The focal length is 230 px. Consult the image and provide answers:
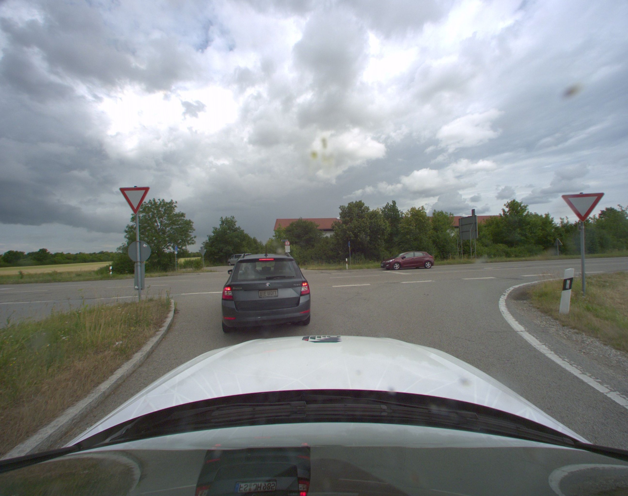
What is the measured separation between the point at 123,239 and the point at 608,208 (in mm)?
75791

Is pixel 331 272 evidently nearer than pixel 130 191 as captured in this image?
No

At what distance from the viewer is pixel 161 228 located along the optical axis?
101ft

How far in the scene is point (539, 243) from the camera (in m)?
35.4

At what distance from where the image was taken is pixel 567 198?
6.26m

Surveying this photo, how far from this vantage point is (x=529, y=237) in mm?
33600

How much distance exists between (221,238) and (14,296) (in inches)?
1288

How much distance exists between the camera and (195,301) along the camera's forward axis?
24.4ft

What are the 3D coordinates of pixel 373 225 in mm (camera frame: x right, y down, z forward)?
(7001, -2661, 29598)

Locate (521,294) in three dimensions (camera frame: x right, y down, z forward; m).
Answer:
(6.24, 1.46, 7.23)

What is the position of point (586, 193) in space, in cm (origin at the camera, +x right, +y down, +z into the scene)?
(702, -138, 616)

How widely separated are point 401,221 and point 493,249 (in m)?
12.5

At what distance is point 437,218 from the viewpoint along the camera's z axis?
36.2 m

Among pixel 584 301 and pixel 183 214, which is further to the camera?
pixel 183 214

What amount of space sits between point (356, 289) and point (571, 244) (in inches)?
1622

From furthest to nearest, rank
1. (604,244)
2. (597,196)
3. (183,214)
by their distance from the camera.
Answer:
(604,244), (183,214), (597,196)

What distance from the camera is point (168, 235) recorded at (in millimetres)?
30879

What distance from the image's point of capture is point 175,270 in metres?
27.3

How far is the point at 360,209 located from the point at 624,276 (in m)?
23.6

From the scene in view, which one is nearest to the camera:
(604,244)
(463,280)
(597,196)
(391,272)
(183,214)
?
(597,196)

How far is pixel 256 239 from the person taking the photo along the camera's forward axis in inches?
2992

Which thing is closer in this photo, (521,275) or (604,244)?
(521,275)

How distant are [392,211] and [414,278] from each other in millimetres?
28170
